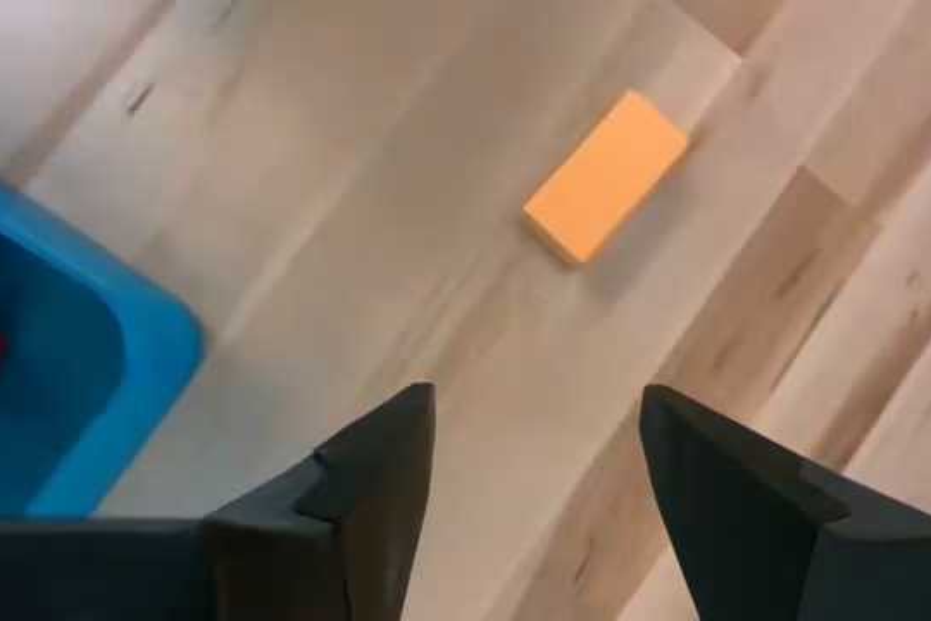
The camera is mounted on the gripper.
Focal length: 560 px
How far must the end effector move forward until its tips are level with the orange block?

10.2 centimetres more.

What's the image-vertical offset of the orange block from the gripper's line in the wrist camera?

Jog 2.7 centimetres up.

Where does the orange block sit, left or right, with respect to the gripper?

right

